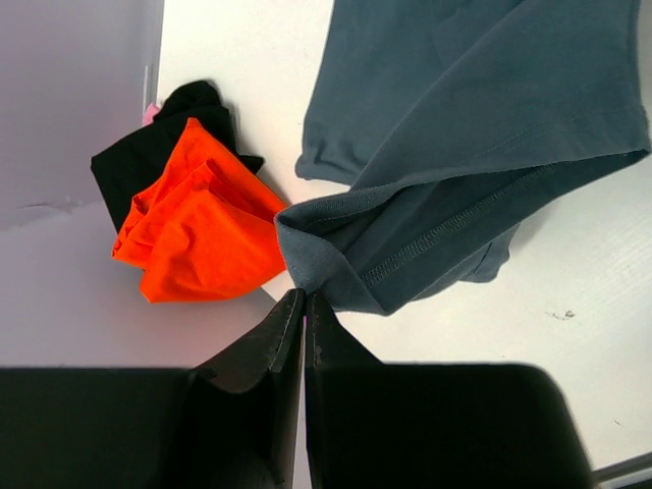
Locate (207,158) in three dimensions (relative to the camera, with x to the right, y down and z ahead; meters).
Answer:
(-0.135, -0.109, 0.467)

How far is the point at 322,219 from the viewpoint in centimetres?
16.9

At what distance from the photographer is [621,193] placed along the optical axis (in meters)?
0.289

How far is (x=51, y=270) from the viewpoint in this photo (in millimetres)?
540

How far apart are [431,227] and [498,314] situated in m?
0.254

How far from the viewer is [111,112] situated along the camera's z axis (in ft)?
1.858

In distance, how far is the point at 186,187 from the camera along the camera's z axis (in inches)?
18.59

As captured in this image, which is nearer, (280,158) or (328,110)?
(328,110)

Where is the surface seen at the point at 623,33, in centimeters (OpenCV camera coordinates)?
(17.7, -12.8, 23.1)

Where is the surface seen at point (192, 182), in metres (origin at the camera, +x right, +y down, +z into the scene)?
(-0.155, -0.081, 0.474)

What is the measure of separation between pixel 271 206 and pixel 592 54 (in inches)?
13.40

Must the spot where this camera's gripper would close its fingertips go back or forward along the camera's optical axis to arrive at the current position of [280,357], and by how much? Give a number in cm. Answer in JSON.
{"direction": "back", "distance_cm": 6.6}

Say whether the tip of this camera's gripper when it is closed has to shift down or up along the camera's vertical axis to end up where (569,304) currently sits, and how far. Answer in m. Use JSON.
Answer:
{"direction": "down", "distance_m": 0.030}

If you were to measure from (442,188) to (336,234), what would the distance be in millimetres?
59

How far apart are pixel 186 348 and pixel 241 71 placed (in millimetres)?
361

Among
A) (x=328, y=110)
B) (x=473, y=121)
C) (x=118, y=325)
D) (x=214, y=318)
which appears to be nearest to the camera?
(x=473, y=121)

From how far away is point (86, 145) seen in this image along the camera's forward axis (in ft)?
1.866

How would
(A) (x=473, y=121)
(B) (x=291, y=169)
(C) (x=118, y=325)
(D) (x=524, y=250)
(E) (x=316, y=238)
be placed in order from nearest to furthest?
(E) (x=316, y=238) < (A) (x=473, y=121) < (D) (x=524, y=250) < (B) (x=291, y=169) < (C) (x=118, y=325)

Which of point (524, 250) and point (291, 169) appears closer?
point (524, 250)

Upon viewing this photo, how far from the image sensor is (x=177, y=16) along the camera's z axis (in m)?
0.476

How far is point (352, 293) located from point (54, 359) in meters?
0.470

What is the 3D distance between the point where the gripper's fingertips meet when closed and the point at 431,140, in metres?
0.108

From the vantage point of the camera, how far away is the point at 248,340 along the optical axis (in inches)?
3.66

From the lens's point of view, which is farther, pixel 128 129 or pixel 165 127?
pixel 128 129

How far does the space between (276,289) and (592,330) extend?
39.5 cm

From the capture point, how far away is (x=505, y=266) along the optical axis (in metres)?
0.366

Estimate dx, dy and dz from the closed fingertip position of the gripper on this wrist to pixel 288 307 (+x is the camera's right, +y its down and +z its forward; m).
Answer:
(-0.004, 0.000, -0.030)
